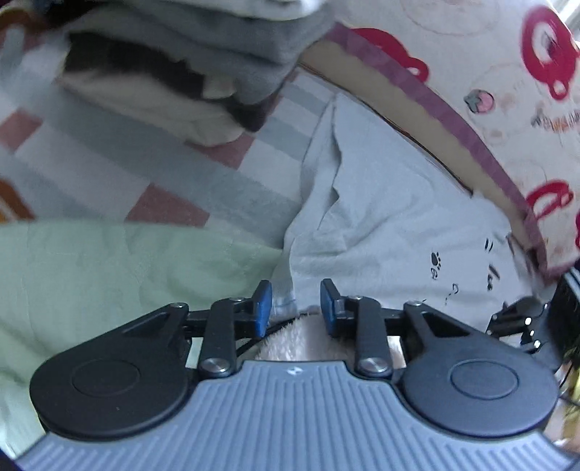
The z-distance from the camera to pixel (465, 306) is 34.3 centimetres.
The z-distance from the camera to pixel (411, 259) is 31.8 centimetres.
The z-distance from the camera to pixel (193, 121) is 26.1 centimetres.
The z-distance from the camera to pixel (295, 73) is 44.9 centimetres.
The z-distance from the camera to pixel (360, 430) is 4.2 centimetres.
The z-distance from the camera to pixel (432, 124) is 52.1 centimetres.
